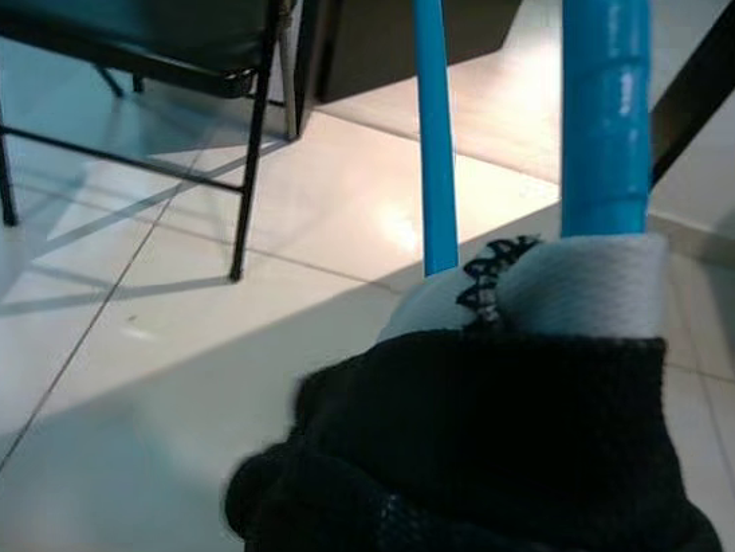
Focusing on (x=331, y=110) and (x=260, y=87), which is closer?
(x=260, y=87)

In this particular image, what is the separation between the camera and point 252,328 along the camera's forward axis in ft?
3.16

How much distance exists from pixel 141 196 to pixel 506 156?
899 mm

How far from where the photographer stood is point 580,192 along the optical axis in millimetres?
71

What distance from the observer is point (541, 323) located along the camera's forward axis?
2.68 inches

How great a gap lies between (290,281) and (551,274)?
0.98m

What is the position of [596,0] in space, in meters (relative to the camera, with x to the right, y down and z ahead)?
(0.031, -0.037, 0.070)

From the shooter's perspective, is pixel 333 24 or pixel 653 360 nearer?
pixel 653 360

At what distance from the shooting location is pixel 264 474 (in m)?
0.12

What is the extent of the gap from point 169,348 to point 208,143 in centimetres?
50.6

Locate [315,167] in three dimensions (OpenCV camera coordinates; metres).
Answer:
(-0.116, -0.247, 1.241)

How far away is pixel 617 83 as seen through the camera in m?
0.07

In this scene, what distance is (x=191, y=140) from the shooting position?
1.20 m

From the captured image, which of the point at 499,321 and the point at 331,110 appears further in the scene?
the point at 331,110

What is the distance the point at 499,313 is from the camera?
0.07m

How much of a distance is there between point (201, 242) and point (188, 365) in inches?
10.11

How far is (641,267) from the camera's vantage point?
63mm

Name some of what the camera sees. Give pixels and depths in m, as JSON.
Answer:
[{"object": "pale inner collar", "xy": [585, 290], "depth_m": 0.065}]
